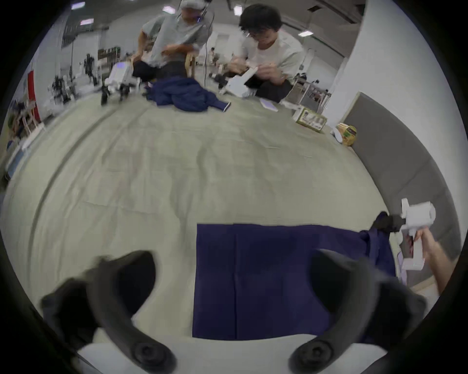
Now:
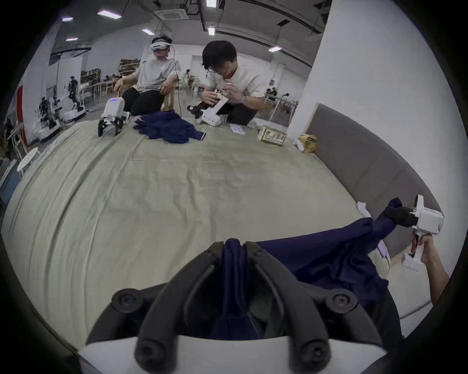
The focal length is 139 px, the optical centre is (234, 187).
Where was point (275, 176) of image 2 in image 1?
[317, 169]
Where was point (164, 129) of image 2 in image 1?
[176, 94]
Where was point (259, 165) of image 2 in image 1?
[298, 152]
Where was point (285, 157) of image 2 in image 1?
[324, 146]
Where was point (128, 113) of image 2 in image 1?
[138, 80]
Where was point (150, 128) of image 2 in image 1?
[159, 93]
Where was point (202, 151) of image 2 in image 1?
[224, 124]
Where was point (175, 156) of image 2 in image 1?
[185, 127]
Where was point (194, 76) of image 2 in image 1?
[219, 54]
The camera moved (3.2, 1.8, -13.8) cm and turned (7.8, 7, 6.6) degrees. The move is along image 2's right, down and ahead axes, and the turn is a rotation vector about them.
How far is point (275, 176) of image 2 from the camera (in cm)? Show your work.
Same point in image 1: (317, 169)
Lens distortion: too large to triangulate
Estimated depth ≈ 52.5 cm
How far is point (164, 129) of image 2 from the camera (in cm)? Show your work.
Same point in image 1: (176, 94)
Lens distortion: too large to triangulate
Estimated depth ≈ 52.0 cm
